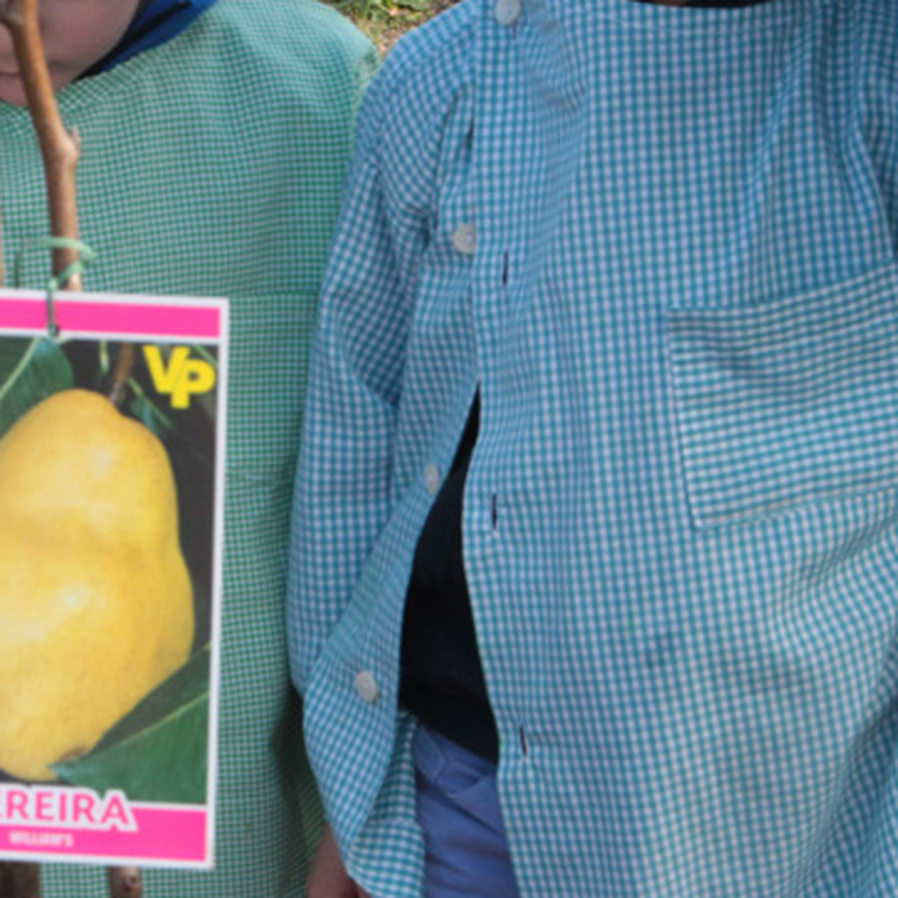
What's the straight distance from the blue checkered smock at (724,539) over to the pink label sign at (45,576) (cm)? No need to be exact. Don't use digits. forty-one centimetres
